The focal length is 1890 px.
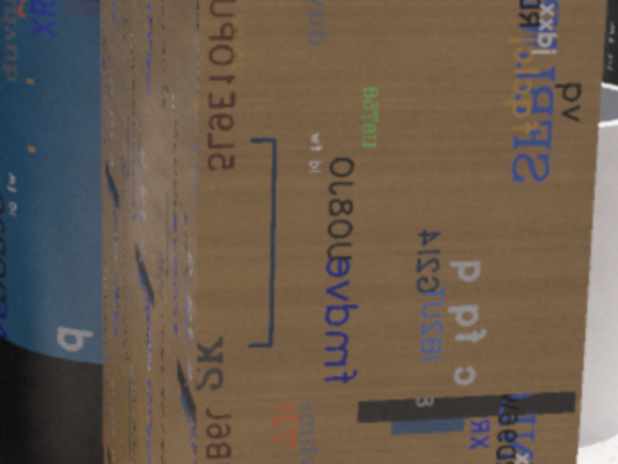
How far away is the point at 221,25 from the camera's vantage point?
0.243 metres

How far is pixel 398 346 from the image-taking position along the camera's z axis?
0.260 meters

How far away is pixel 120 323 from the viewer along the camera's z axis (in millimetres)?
373

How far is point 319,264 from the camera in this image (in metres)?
0.254

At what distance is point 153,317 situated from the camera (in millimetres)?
310

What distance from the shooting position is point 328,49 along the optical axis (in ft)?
0.810

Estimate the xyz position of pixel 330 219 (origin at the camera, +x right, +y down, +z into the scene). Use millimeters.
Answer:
(3, -2, 253)

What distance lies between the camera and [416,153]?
0.829ft

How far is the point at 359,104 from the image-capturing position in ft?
0.819

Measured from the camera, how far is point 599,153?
0.474 metres

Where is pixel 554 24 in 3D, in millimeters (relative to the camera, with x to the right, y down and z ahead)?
(33, -28, 252)
